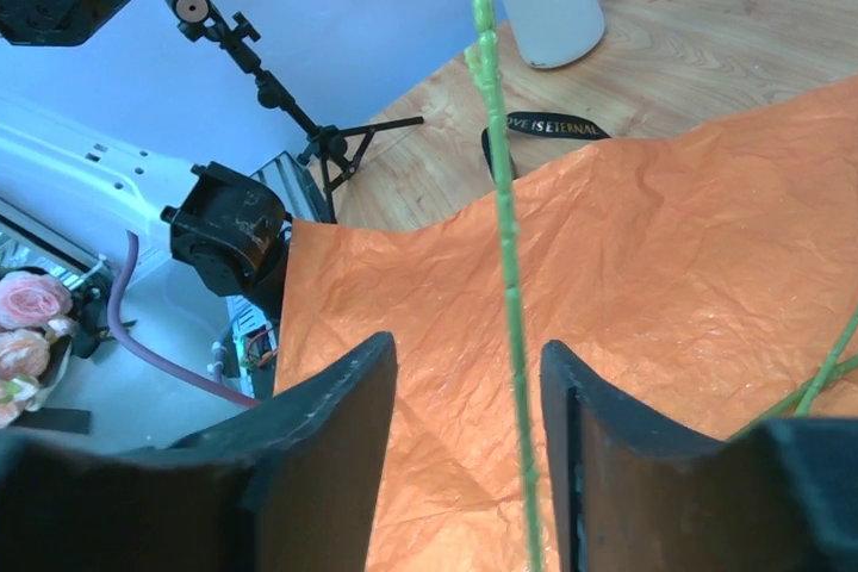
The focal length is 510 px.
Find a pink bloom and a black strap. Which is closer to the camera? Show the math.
Pink bloom: pixel (30, 298), depth ≈ 63.1 cm
Black strap: pixel (557, 125), depth ≈ 50.0 cm
Comparison: 50.0 < 63.1
Answer: black strap
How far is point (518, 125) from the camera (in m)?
0.519
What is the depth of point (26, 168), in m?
0.370
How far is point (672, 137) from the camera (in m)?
0.435
